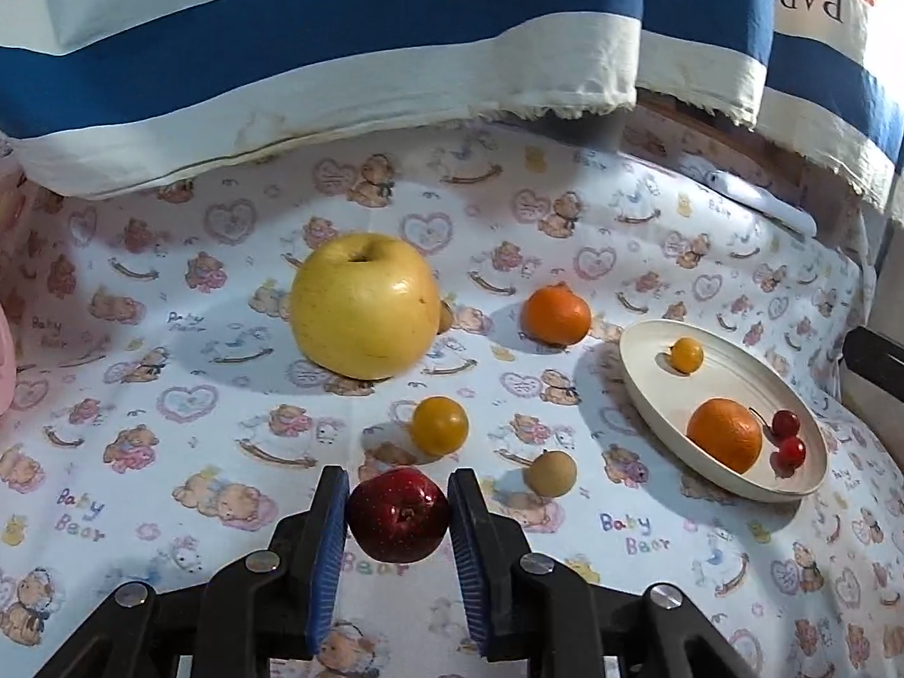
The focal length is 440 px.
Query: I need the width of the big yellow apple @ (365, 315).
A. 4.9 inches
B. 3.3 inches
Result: B. 3.3 inches
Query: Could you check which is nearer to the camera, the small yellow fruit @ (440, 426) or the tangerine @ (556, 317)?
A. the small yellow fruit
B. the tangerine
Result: A. the small yellow fruit
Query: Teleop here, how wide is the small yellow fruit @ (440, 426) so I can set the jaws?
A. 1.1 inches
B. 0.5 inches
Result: A. 1.1 inches
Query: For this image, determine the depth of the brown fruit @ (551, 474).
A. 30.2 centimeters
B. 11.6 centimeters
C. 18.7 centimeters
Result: C. 18.7 centimeters
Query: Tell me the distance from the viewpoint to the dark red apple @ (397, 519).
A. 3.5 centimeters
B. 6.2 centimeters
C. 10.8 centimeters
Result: C. 10.8 centimeters
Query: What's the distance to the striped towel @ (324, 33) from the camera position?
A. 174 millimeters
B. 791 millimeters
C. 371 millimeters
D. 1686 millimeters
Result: A. 174 millimeters
